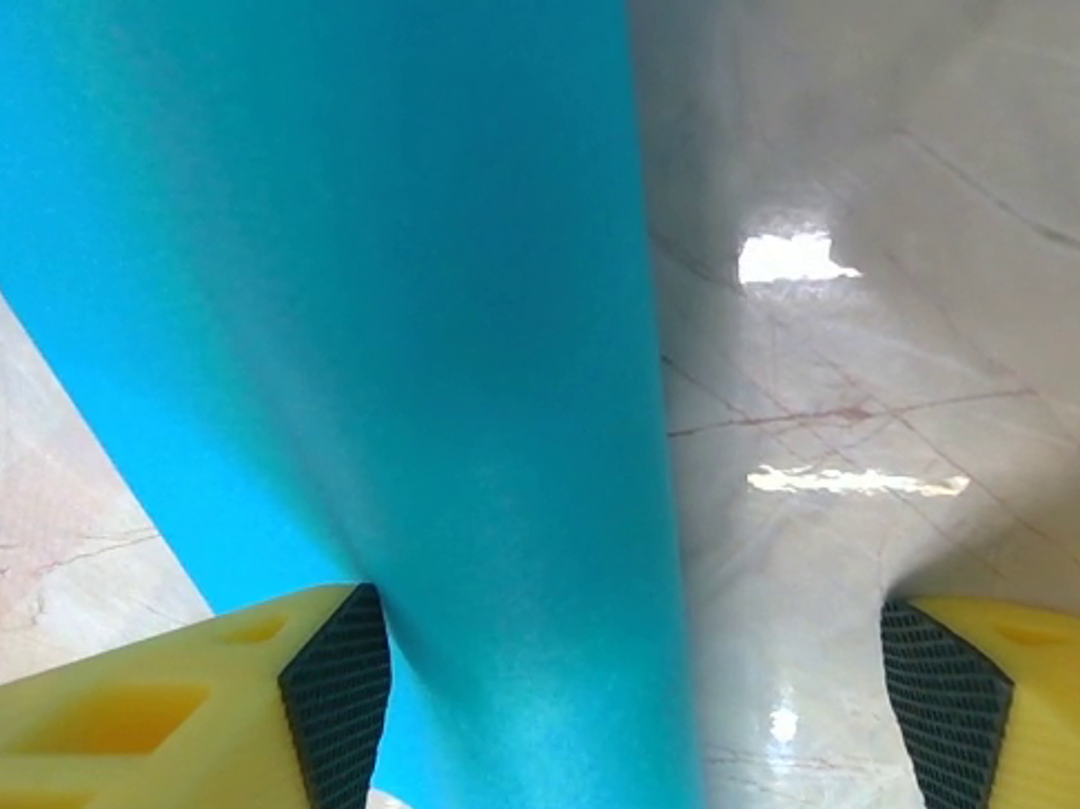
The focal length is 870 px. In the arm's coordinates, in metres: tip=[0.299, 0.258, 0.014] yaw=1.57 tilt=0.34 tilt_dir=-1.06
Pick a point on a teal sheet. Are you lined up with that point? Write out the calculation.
Teal sheet: pixel (282, 138)
Going straight down, the gripper lands at: (653, 600)
Offset right in the image ≈ -0.031 m
Offset up in the image ≈ 0.051 m
Image right, in the arm's axes = (cos(yaw), sin(yaw)) = (cos(1.57), sin(1.57)) = (0.001, 1.000)
Image up, in the arm's axes = (-sin(yaw), cos(yaw)) = (-1.000, 0.001)
Move = offset right × image right + offset up × image up = -0.031 × (0.001, 1.000) + 0.051 × (-1.000, 0.001) = (-0.051, -0.031) m
Goal = tip + move = (0.299, 0.258) + (-0.051, -0.031) = (0.248, 0.227) m
Length of the move = √((-0.051)² + (-0.031)²) = 0.060 m
Lined up (within 0.02 m)? 0.060 ≥ 0.02, so no
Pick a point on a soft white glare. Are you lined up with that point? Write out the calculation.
Soft white glare: pixel (801, 255)
Going straight down, the gripper lands at: (653, 600)
Offset right in the image ≈ 0.012 m
Offset up in the image ≈ 0.046 m
Image right, in the arm's axes = (cos(yaw), sin(yaw)) = (cos(1.57), sin(1.57)) = (0.001, 1.000)
Image up, in the arm's axes = (-sin(yaw), cos(yaw)) = (-1.000, 0.001)
Move = offset right × image right + offset up × image up = 0.012 × (0.001, 1.000) + 0.046 × (-1.000, 0.001) = (-0.046, 0.012) m
Goal = tip + move = (0.299, 0.258) + (-0.046, 0.012) = (0.253, 0.270) m
Length of the move = √((-0.046)² + 0.012²) = 0.048 m
Lined up (within 0.02 m)? 0.048 ≥ 0.02, so no
